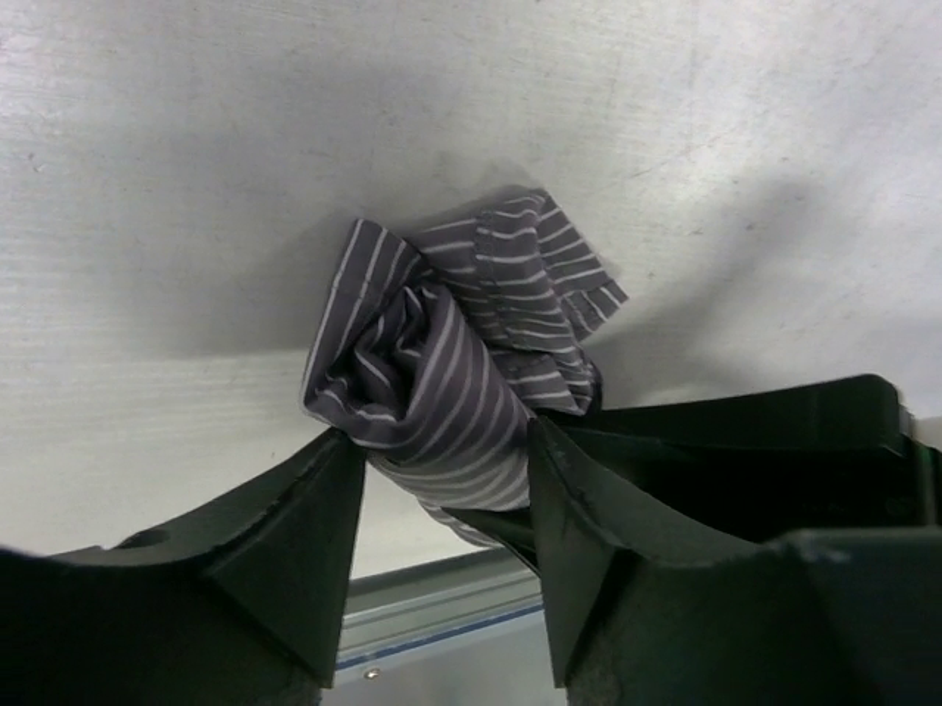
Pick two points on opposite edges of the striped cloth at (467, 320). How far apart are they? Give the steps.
True size ≈ 8.5 cm
Endpoints: (375, 467), (547, 196)
Apparent size = √((547 - 375)² + (467 - 196)²) = 321 px
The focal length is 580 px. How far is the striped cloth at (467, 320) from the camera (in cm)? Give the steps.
Depth = focal length · true size / apparent size = 580 · 8.5 / 321 = 15.4 cm
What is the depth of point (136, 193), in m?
0.118
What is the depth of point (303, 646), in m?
0.094
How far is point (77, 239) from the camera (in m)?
0.120
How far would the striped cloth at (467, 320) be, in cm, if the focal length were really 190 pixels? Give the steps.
Depth = focal length · true size / apparent size = 190 · 8.5 / 321 = 5.0 cm
